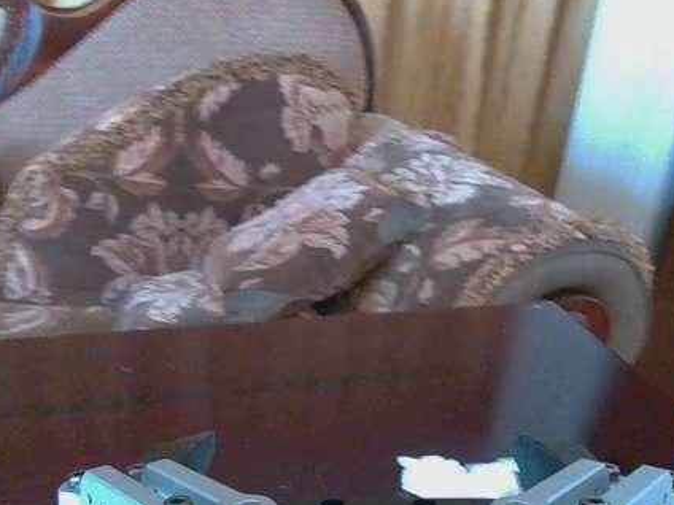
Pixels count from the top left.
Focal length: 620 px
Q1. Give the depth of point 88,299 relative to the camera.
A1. 1.20 m from the camera.

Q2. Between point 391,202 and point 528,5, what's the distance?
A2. The distance is about 1.55 m.

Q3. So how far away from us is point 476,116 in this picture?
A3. Looks like 2.25 m.

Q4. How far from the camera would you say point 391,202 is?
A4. It's roughly 1.03 m from the lens.

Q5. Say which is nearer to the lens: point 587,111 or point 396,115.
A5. Point 587,111 is in front.

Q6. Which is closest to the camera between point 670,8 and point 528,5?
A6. Point 670,8 sits closer.

